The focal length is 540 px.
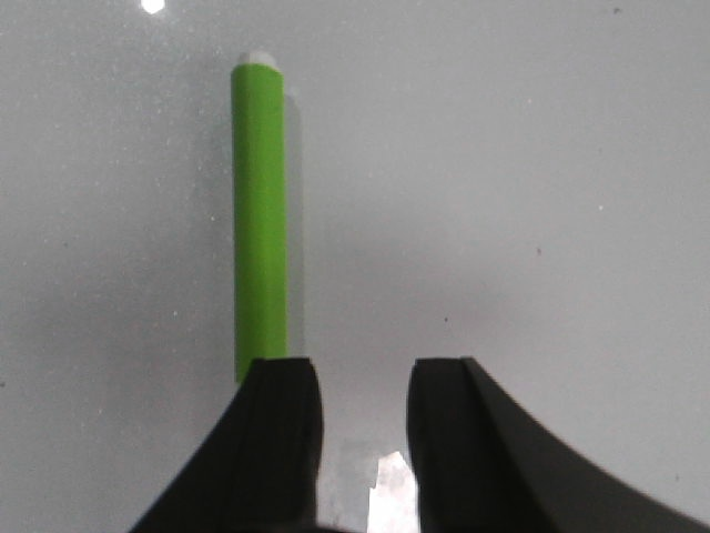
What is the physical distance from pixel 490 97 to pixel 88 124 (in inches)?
5.11

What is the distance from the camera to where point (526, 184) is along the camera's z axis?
178 millimetres

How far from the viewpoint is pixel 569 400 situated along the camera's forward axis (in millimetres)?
174

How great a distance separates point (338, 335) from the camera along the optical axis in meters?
0.173

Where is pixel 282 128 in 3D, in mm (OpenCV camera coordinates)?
(-21, -39, 168)

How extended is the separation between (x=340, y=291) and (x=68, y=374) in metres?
0.087

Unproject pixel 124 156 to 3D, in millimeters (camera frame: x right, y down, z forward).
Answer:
(-72, -31, 174)

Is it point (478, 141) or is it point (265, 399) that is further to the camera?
point (478, 141)

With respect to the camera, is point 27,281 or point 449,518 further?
point 27,281

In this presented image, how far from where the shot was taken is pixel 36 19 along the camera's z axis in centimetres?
17.6

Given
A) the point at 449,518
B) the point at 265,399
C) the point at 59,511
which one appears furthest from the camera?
the point at 59,511

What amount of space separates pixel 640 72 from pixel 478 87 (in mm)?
54

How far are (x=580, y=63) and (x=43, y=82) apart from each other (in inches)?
6.84

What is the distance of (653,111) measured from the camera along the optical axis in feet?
0.597

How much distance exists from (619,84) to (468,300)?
87 mm

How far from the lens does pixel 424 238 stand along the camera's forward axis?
0.577 feet

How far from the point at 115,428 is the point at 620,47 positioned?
203 mm

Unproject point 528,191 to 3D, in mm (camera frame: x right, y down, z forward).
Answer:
(58, -20, 178)

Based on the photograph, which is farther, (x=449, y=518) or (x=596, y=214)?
(x=596, y=214)

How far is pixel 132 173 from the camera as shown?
174mm

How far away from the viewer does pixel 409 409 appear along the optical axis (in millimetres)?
113

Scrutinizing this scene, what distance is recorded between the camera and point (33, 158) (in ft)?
0.567

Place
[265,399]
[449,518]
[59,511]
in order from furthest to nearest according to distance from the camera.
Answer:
[59,511] > [265,399] > [449,518]
